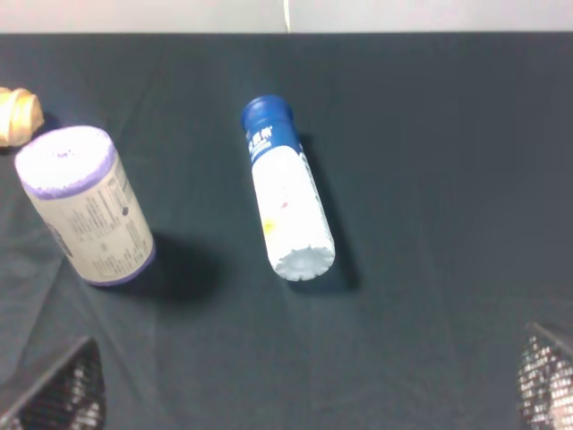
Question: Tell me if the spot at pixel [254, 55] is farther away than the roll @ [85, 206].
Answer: Yes

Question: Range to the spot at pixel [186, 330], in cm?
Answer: 40.2 cm

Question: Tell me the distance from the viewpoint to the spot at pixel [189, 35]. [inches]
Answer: 26.8 in

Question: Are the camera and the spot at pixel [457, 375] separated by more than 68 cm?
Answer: No

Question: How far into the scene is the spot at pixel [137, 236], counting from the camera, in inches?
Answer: 16.2 in

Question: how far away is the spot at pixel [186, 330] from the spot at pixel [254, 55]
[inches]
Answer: 14.6 in

